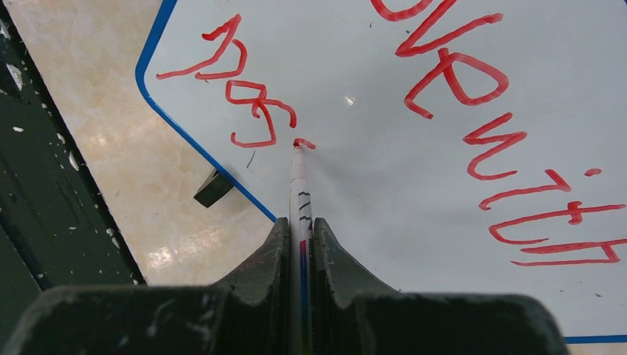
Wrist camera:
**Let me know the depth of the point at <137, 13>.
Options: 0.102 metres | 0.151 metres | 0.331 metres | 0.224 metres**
0.224 metres

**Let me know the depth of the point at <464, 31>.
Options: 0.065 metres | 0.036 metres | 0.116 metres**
0.116 metres

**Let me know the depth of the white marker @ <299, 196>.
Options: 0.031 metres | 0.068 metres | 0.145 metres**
0.145 metres

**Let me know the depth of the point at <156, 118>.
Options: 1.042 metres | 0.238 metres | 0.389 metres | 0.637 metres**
0.238 metres

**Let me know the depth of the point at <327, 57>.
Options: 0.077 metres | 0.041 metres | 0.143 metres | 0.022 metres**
0.143 metres

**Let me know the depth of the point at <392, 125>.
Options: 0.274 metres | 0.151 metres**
0.151 metres

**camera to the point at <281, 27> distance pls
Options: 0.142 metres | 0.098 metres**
0.142 metres

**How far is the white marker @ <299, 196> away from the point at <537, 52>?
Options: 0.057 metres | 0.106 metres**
0.106 metres

